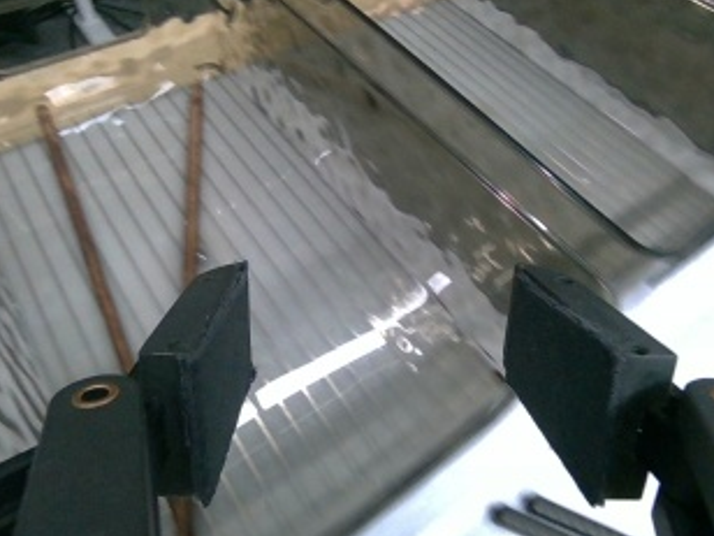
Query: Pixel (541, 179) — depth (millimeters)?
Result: 165
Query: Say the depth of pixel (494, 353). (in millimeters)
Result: 210
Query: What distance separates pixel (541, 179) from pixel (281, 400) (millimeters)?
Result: 122
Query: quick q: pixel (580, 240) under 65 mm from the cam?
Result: no
